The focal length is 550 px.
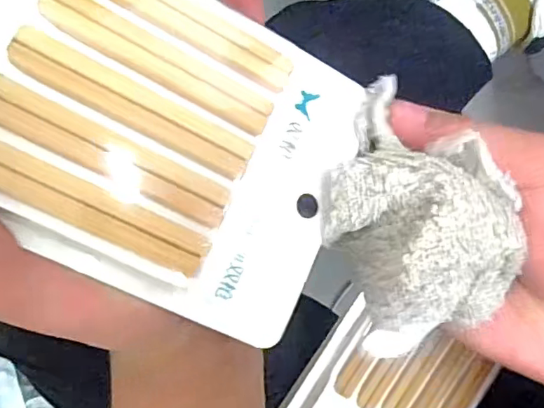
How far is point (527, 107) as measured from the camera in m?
0.942

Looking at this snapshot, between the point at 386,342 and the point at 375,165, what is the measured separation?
19.4cm

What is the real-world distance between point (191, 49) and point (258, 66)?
0.023 metres

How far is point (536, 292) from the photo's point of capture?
0.200 meters

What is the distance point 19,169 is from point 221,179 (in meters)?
0.060

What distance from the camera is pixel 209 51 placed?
7.39 inches

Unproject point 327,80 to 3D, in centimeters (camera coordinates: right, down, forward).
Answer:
(2.2, -4.9, 21.7)

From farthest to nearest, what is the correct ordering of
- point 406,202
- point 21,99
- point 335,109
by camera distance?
point 335,109
point 406,202
point 21,99

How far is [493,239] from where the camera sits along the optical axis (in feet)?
0.581

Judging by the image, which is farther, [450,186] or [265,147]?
[265,147]

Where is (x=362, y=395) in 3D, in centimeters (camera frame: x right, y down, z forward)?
(5.8, 12.3, 35.0)

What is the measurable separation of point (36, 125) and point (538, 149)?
0.168 m

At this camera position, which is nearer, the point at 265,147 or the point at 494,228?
the point at 494,228

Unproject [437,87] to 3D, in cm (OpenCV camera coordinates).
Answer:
(13.2, -9.3, 43.2)

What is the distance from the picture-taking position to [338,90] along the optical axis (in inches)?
8.58

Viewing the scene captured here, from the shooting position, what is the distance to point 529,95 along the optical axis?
0.933 meters

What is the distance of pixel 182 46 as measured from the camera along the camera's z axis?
0.185 m

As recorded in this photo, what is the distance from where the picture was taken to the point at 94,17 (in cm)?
17.8

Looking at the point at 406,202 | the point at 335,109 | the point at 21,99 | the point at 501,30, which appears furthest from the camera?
the point at 501,30

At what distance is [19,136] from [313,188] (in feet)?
0.332

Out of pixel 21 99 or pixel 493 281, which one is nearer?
pixel 21 99

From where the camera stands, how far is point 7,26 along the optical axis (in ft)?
0.552
